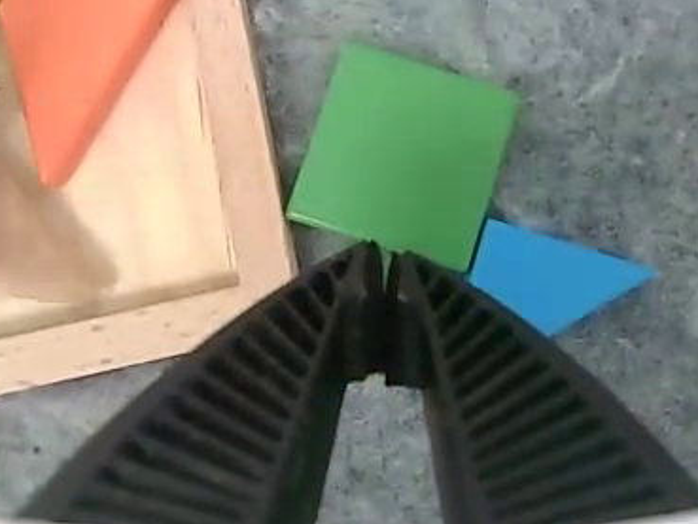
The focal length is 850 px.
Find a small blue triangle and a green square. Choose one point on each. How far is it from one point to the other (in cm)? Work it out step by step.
Small blue triangle: pixel (547, 279), depth ≈ 16.0 cm
Green square: pixel (400, 173), depth ≈ 16.1 cm
Gap across the image ≈ 3.4 cm
Depth gap = 16.1 - 16.0 = 0.1 cm
Distance = √(gap across the image² + depth gap²) = √(3.4² + 0.1²) = 3.4 cm
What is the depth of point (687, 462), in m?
0.165
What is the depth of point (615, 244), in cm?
17.1
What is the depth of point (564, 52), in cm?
17.5
